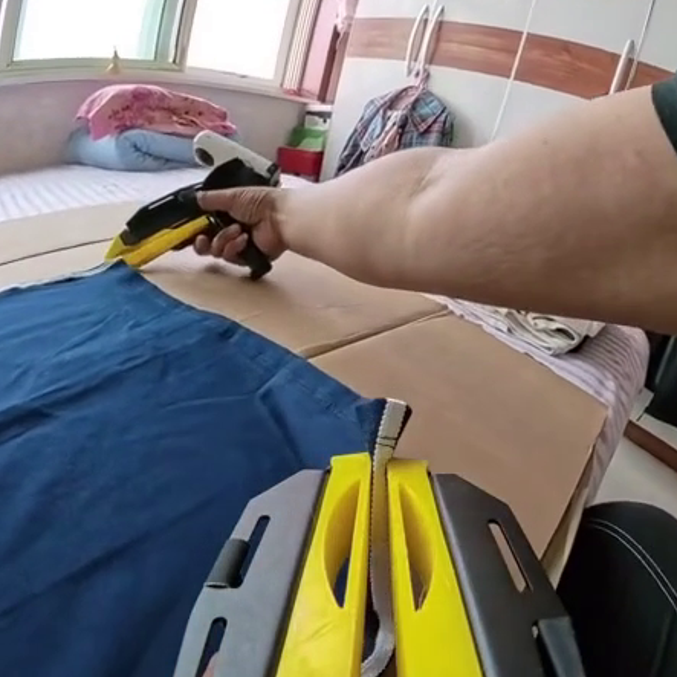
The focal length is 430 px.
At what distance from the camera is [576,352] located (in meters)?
0.952

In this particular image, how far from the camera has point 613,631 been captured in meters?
0.363

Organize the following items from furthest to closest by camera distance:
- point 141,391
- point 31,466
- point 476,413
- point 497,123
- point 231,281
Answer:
point 497,123
point 231,281
point 476,413
point 141,391
point 31,466

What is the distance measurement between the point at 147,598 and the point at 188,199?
0.663m

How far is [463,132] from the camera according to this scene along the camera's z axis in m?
2.963

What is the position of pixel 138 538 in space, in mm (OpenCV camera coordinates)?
(-166, 151, 300)

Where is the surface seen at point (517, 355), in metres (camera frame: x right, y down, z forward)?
(0.339, 0.021, 0.783)

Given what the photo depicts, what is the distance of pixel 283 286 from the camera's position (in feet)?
2.728

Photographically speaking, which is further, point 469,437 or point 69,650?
point 469,437

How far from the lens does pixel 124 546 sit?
0.292 metres

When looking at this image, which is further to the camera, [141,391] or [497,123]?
[497,123]

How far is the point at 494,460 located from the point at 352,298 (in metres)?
0.449

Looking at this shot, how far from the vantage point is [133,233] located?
2.508ft

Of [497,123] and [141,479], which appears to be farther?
[497,123]

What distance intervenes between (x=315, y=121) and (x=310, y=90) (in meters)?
0.399

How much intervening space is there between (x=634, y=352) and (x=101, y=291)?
1388 mm

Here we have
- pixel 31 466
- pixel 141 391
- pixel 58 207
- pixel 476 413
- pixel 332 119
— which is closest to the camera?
pixel 31 466

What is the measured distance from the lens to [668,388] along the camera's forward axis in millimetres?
2027

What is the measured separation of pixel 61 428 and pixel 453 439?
440 millimetres

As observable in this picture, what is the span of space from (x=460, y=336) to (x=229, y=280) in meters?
0.444

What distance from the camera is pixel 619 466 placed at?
2169 millimetres

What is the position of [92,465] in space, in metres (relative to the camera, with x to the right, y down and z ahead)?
(-0.235, 0.106, 0.358)

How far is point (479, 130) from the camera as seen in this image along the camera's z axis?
9.464 feet
